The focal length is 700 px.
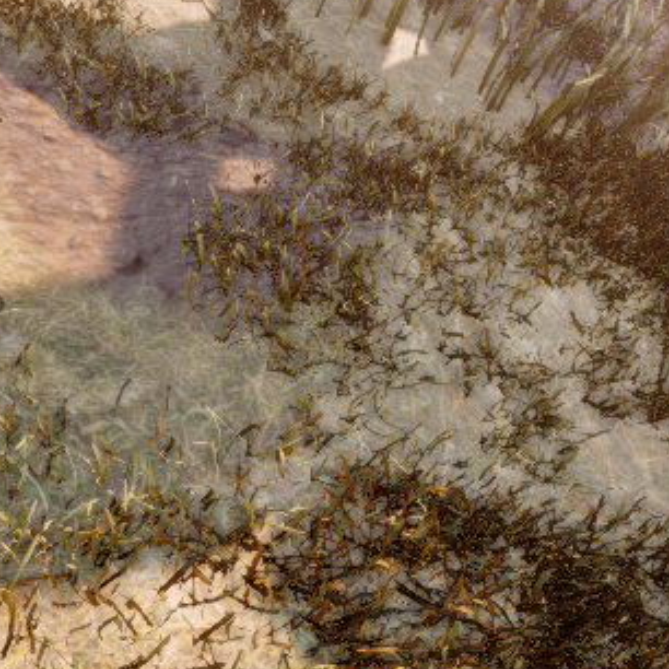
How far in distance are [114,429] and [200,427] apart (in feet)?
1.87

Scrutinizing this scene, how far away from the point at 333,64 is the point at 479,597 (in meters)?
6.78

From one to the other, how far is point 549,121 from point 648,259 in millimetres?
2600

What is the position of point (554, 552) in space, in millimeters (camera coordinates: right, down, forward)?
(1618, 1635, 5103)

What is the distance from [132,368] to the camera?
4.83 m

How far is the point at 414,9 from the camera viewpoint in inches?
432

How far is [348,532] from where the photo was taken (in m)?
4.57

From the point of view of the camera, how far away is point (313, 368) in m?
5.51

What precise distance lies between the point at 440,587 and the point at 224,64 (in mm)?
6266

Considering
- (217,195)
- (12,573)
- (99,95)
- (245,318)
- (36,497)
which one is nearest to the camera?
(12,573)

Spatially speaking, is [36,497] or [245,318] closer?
[36,497]

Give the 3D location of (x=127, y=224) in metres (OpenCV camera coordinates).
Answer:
(-1.75, -0.87, 6.04)

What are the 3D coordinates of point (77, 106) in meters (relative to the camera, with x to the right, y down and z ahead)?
(-2.49, -2.10, 7.08)

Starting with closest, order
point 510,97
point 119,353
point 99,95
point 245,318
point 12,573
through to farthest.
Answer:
1. point 12,573
2. point 119,353
3. point 245,318
4. point 99,95
5. point 510,97

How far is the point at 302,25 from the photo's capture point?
955 cm

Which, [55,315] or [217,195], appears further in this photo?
[217,195]

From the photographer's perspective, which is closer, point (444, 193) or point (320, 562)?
point (320, 562)

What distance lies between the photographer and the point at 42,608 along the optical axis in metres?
3.35

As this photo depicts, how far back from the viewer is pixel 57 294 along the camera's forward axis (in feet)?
17.0

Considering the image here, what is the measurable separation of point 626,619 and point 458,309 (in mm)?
3100

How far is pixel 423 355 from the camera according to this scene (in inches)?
246

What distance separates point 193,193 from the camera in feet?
21.8

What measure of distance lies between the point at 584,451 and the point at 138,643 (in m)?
4.76
